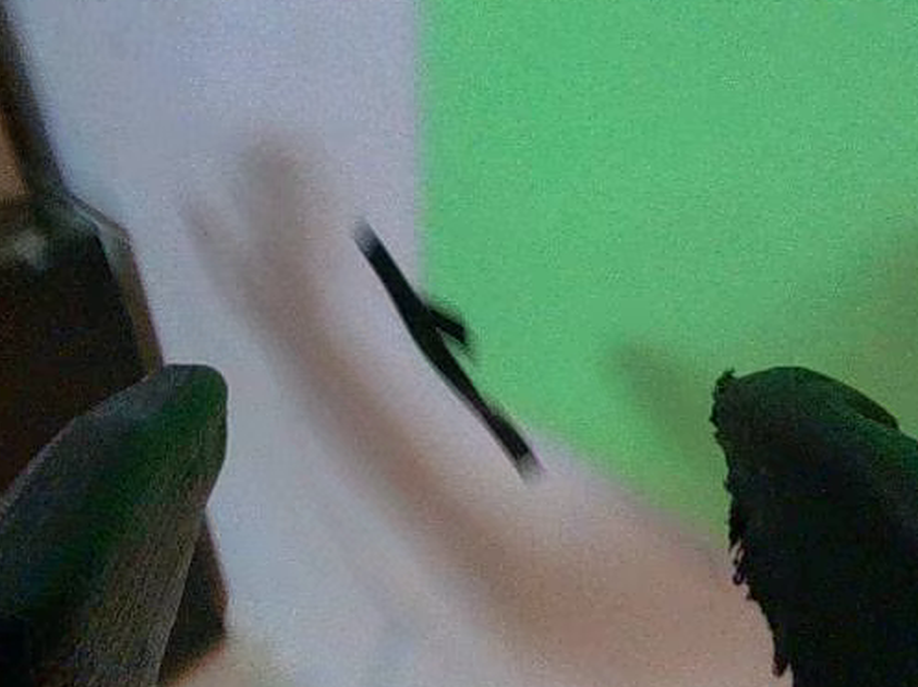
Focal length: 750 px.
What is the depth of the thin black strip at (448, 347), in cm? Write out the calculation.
True size ≈ 13.1 cm
Endpoints: (364, 221), (532, 473)
Apparent size = √((532 − 364)² + (473 − 221)²) = 303 px
Depth = focal length × true size ÷ apparent size = 750 × 13.1 ÷ 303 = 32.4 cm
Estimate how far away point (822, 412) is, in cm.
8.4
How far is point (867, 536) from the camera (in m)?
0.070
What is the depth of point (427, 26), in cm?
25.3
